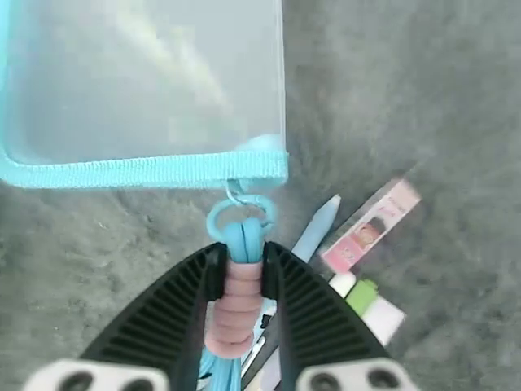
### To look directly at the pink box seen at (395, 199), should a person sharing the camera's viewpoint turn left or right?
Right

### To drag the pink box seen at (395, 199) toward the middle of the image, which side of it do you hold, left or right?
Left

